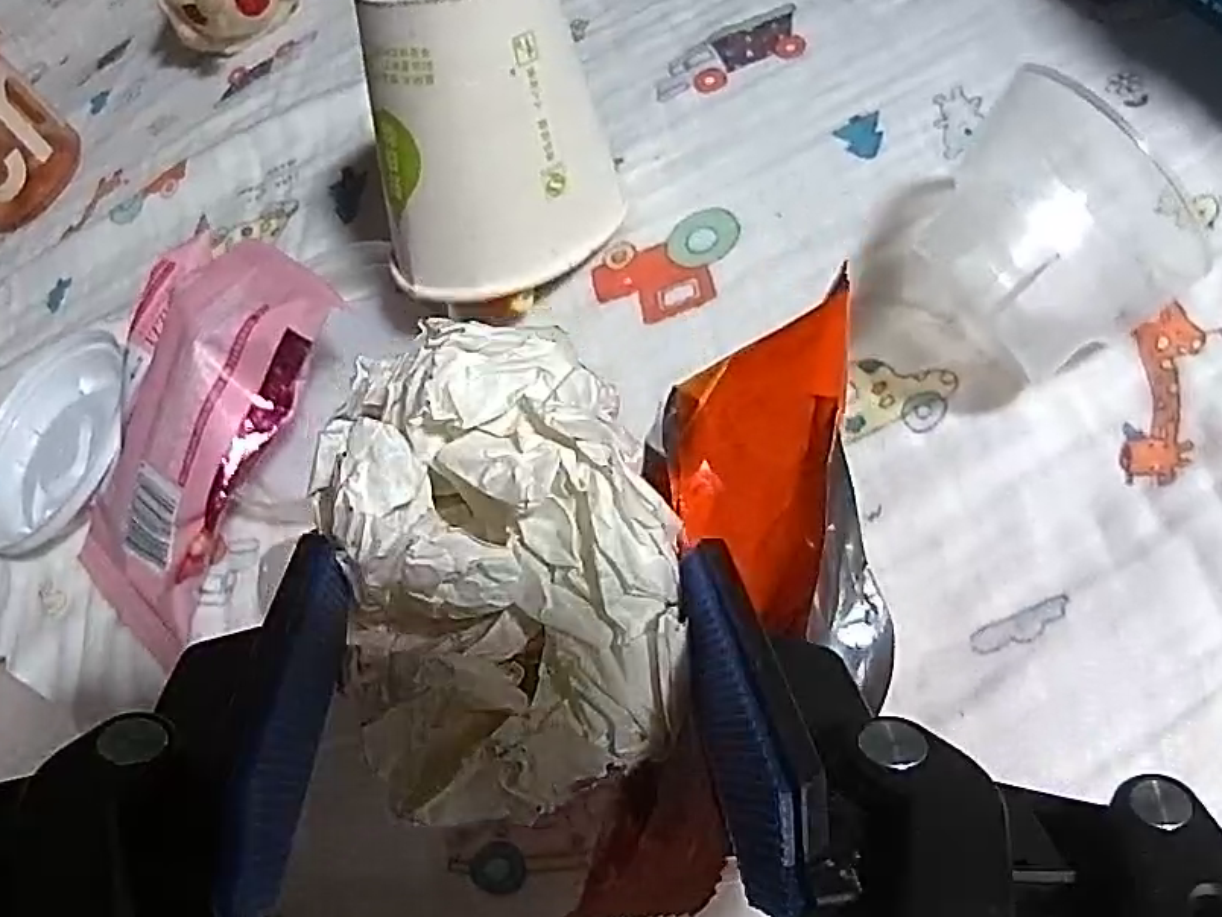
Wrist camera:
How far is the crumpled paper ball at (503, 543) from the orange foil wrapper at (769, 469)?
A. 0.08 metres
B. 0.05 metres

B

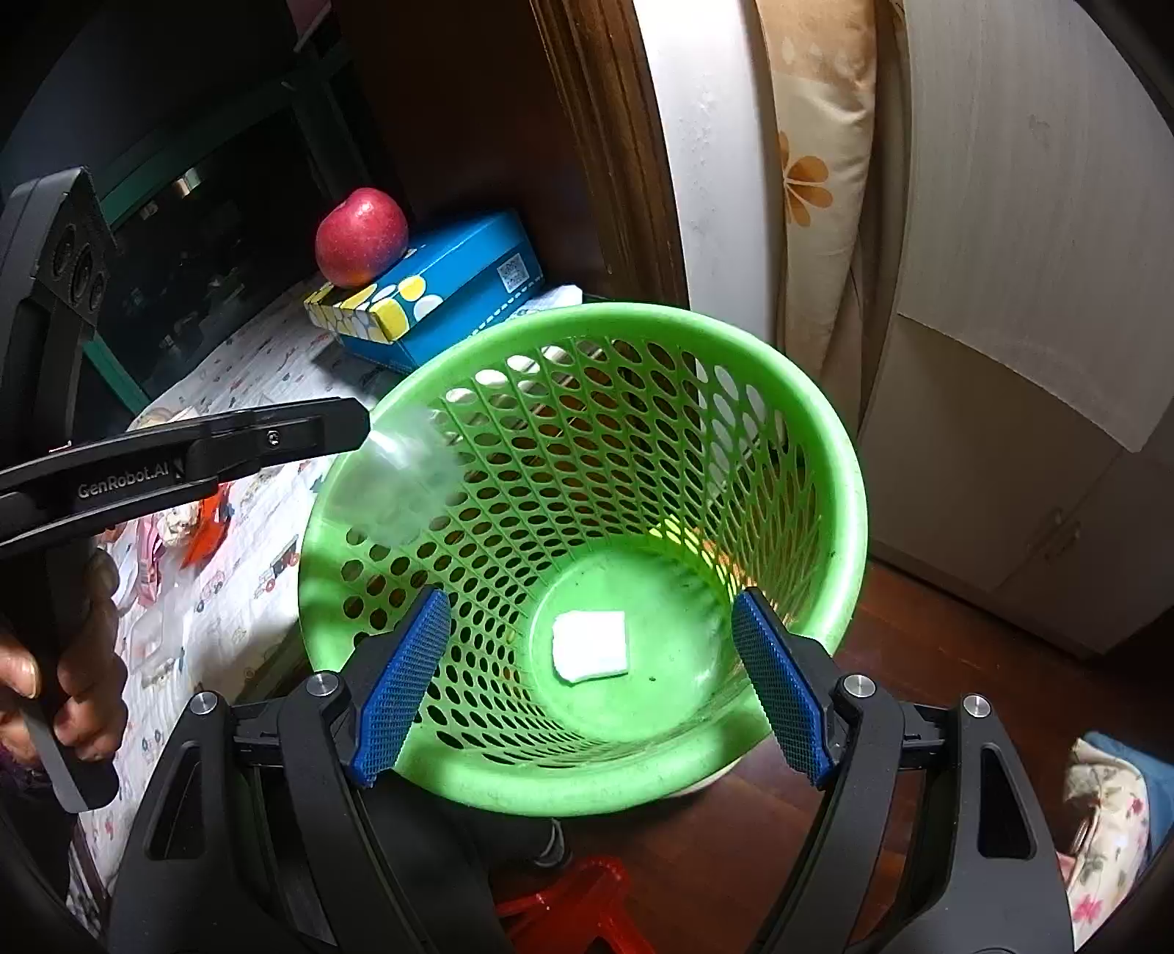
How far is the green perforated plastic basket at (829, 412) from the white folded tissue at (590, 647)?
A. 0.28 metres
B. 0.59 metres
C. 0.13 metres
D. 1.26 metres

A

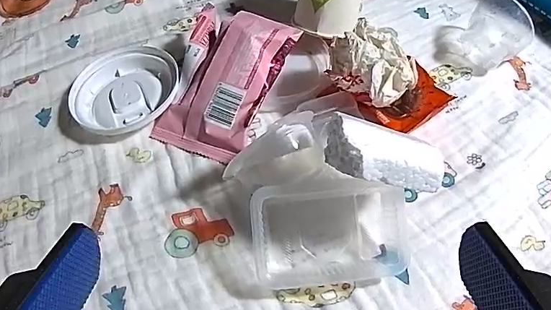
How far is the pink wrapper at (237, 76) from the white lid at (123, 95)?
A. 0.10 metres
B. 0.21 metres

A

